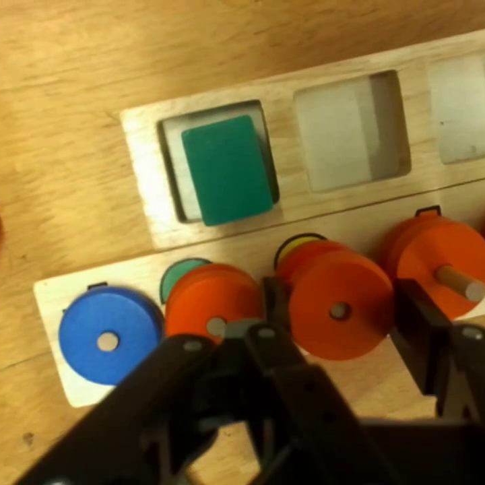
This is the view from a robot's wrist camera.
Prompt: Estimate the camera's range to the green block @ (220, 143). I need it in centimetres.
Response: about 15.9 centimetres

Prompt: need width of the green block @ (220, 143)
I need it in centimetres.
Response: about 2.4 centimetres

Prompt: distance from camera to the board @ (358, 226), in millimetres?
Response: about 190 millimetres

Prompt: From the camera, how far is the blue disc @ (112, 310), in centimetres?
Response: about 18.2 centimetres

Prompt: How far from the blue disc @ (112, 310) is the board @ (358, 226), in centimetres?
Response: about 9.8 centimetres

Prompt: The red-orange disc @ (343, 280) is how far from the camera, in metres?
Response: about 0.160 metres

